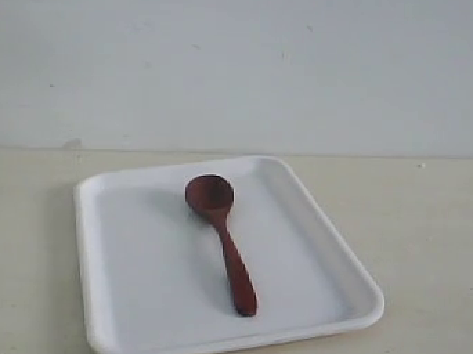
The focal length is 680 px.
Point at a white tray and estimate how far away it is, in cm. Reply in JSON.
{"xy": [154, 278], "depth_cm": 49.5}
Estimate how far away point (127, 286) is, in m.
0.48
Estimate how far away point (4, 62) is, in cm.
64.3
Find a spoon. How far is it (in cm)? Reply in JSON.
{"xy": [206, 194], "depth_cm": 57.3}
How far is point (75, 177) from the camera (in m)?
0.64
